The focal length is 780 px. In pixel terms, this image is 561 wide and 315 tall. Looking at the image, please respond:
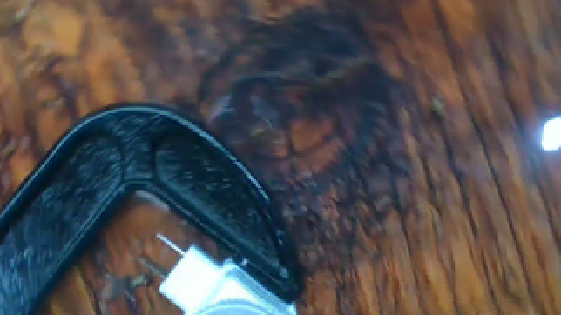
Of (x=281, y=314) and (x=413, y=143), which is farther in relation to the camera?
(x=413, y=143)

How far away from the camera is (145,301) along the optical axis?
400 millimetres

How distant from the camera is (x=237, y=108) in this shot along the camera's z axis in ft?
1.30

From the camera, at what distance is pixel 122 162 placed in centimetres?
38.3

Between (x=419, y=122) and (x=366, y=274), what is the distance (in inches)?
3.21

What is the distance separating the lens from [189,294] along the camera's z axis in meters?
0.38

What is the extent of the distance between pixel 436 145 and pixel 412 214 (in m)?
0.04

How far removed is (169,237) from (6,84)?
11.3cm

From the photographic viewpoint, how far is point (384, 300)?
406 millimetres

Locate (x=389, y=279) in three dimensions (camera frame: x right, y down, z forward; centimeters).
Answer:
(5.5, 6.2, 40.6)

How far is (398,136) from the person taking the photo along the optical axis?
1.313 ft

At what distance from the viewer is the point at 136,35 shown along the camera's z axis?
390 mm

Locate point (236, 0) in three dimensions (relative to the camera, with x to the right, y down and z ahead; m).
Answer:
(-0.022, -0.078, 0.391)

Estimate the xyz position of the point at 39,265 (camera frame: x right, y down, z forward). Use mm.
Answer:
(-119, 53, 385)

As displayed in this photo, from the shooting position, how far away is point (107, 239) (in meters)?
0.40

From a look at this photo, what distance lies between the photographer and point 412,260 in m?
0.41

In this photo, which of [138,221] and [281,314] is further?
[138,221]

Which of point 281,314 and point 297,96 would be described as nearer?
point 281,314

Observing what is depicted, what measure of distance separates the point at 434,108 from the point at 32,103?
0.20 m

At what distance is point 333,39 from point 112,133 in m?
0.12

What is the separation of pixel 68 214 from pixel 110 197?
24 mm
